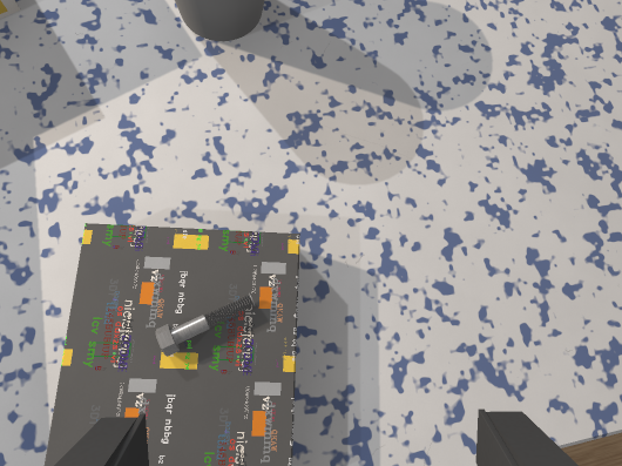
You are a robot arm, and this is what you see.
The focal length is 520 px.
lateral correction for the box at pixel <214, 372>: left
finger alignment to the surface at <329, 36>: 1 centimetre right, 11 centimetres up
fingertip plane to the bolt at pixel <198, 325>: 15 centimetres
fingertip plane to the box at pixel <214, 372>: 15 centimetres
